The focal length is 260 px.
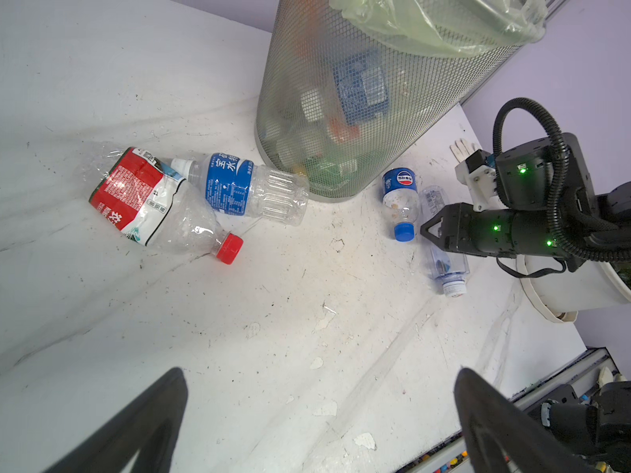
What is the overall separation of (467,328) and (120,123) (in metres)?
0.58

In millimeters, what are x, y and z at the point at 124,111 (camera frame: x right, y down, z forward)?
(-244, -150, 347)

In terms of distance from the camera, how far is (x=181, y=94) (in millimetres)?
392

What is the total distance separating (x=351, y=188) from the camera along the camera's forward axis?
1.311 ft

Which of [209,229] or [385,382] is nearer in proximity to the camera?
[209,229]

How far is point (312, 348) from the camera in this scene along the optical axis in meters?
0.32

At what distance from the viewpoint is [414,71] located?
0.728 feet

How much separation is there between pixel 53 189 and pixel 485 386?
1.285 feet

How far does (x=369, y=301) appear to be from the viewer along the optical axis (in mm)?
384

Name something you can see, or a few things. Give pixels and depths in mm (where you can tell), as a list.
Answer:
- red-label bottle (144,205): 282 mm
- blue-label bottle (238,188): 309 mm
- blue-capped bottle (400,196): 431 mm
- clear bottle (447,268)

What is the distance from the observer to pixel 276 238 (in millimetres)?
363

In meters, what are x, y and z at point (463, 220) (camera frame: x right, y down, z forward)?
(0.208, -0.021, 0.368)

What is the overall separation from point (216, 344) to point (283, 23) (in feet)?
1.04

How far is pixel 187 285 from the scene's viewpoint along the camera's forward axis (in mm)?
297

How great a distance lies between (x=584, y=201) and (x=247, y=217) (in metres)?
0.37

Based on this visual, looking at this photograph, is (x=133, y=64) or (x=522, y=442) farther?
(x=133, y=64)

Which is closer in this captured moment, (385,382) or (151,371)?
(151,371)

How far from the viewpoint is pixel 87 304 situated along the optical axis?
25.7cm
